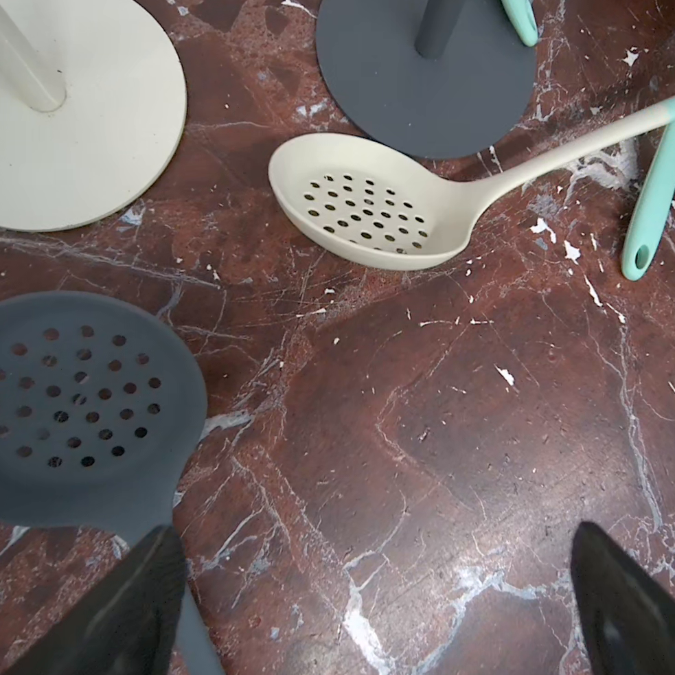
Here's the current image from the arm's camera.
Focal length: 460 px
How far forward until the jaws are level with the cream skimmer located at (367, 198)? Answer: 0.169 meters forward.
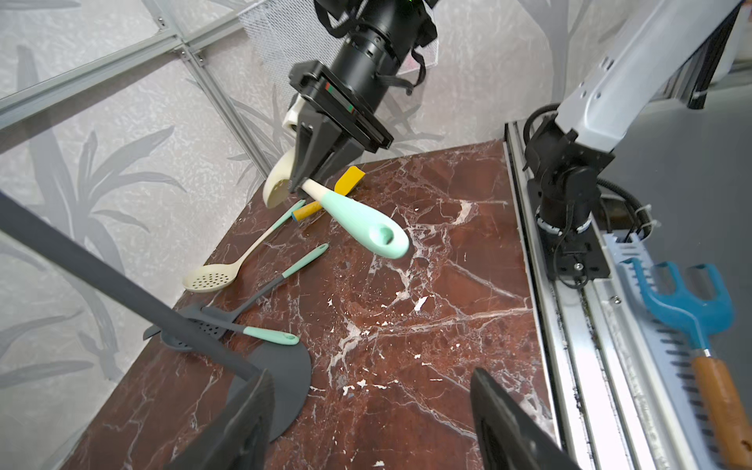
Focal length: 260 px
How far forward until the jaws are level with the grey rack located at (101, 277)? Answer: 0.123 meters forward.
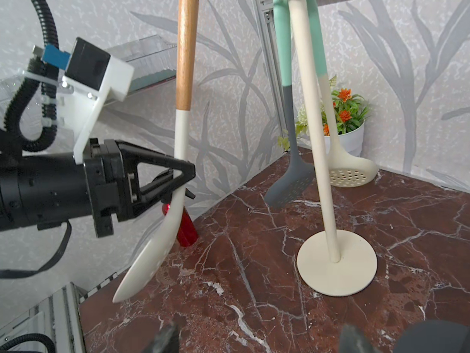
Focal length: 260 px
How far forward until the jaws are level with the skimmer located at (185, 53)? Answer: 0.223 meters forward.
